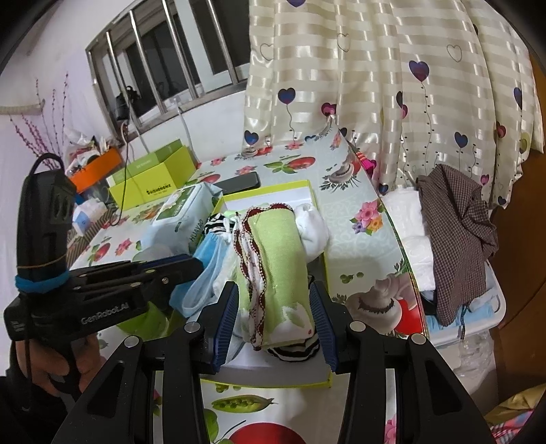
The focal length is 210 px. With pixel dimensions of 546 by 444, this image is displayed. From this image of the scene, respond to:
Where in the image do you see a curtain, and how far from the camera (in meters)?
[392,85], 0.335 meters

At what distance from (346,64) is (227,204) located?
17.02 inches

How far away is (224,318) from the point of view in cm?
8.6

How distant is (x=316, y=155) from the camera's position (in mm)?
466

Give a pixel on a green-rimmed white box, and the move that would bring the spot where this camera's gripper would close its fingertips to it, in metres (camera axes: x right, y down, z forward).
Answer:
(273,377), offset (0.000, 0.087, 0.018)

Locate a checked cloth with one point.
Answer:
(457,232)

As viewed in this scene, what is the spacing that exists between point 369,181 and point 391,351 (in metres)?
0.257

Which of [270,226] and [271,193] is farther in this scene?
[271,193]

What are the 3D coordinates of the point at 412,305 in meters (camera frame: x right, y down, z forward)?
(0.127, 0.066, 0.151)

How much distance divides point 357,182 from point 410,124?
0.381 m

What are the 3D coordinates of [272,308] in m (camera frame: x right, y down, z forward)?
(0.000, 0.054, 0.144)

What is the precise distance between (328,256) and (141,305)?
20.3 cm

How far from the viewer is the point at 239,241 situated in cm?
16.5

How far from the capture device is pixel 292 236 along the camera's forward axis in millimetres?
167

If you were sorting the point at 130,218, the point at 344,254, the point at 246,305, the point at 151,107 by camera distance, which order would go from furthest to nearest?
1. the point at 151,107
2. the point at 130,218
3. the point at 344,254
4. the point at 246,305

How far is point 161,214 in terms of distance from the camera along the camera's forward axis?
0.298m

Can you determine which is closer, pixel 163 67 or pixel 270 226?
pixel 270 226

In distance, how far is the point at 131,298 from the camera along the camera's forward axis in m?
0.101

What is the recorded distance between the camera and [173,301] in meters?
0.174

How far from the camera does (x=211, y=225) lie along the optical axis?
0.253 metres

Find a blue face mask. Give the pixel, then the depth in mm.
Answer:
(208, 263), 183 mm
